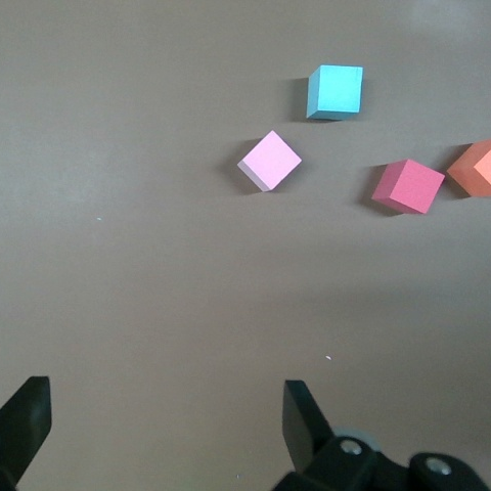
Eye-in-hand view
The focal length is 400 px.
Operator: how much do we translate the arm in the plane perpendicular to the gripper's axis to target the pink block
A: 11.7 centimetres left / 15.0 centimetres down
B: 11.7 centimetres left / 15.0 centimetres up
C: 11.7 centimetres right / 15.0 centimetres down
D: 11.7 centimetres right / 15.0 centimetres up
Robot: D: 11.7 centimetres right / 15.0 centimetres up
